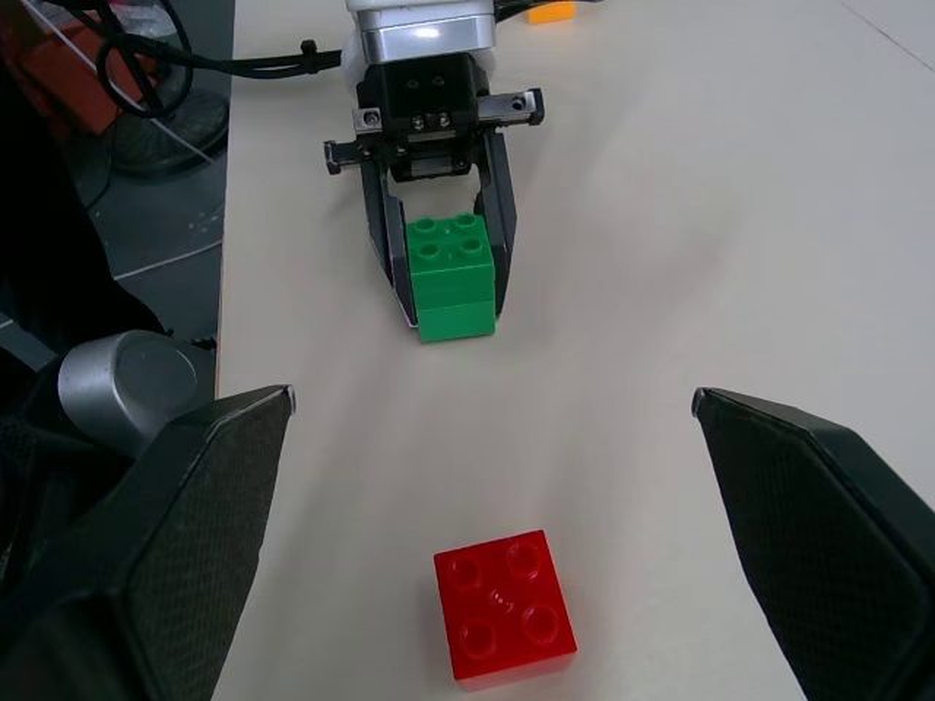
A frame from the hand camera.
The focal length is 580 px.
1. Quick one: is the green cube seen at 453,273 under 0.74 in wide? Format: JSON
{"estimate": false}
